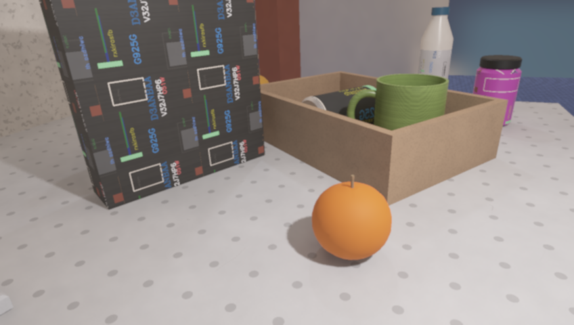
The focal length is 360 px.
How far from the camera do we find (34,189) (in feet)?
1.404

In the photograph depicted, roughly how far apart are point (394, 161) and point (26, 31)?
2.245 ft

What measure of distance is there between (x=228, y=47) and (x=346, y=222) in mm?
259

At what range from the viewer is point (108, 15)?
0.325m

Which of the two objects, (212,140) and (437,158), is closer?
(437,158)

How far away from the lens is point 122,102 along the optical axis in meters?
0.353

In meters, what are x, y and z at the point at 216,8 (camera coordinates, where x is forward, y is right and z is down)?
(0.390, -0.077, -0.168)

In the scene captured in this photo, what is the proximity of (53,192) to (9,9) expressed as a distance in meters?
0.409

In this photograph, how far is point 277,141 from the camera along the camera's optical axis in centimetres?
51.5

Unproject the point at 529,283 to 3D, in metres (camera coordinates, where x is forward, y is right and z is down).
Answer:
(0.255, 0.173, 0.086)

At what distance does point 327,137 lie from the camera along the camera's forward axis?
1.350 feet

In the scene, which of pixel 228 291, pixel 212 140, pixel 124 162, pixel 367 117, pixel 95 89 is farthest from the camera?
pixel 367 117

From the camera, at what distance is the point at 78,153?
0.534 meters

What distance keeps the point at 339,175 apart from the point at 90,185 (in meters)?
0.297

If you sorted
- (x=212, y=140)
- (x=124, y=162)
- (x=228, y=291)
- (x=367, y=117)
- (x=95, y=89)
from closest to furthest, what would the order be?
1. (x=228, y=291)
2. (x=95, y=89)
3. (x=124, y=162)
4. (x=212, y=140)
5. (x=367, y=117)

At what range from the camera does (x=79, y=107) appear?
0.335 metres

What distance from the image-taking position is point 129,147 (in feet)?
1.216

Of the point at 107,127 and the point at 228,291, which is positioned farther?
the point at 107,127

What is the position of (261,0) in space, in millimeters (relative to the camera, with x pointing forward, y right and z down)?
(2434, -173, -1102)

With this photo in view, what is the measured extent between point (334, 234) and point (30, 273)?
9.62 inches

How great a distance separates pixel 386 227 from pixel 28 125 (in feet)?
2.266

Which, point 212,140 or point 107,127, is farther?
point 212,140

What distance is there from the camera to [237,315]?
239 millimetres
